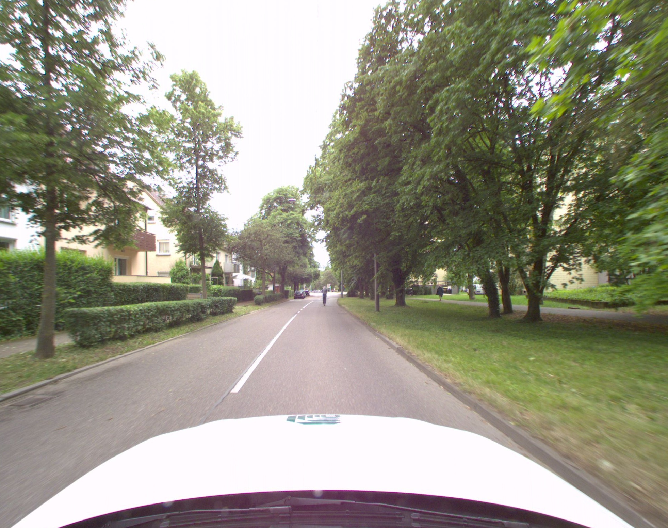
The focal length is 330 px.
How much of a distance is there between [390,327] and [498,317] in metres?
7.54

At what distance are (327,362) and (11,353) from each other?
7304 mm

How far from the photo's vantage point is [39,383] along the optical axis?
193 inches

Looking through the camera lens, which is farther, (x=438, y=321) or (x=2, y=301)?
(x=438, y=321)

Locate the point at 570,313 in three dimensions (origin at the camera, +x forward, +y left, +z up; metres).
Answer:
(16.33, -11.01, -2.33)

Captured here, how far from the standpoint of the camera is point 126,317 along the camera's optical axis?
861 cm

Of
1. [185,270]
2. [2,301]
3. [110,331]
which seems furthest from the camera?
[185,270]

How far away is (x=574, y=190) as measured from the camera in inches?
376

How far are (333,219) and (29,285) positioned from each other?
1094cm

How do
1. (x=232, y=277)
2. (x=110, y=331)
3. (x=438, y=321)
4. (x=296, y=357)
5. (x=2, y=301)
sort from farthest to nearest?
1. (x=232, y=277)
2. (x=438, y=321)
3. (x=2, y=301)
4. (x=110, y=331)
5. (x=296, y=357)

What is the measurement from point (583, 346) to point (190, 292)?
24.4 metres

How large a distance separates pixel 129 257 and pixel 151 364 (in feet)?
53.5

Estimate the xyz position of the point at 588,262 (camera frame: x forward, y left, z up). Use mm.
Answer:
(9168, -6549, 13)

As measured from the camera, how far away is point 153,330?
10.2m

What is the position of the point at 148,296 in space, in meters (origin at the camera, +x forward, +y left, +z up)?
(16.19, 9.57, -1.64)

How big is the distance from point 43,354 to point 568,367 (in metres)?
9.78

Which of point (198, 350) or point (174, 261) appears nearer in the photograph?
point (198, 350)

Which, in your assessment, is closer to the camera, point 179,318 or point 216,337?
point 216,337

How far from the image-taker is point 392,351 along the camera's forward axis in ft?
26.3

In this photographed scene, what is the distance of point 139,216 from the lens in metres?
8.33

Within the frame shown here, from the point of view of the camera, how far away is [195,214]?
1494 cm

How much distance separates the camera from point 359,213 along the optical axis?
13423mm

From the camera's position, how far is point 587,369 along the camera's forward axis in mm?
5725
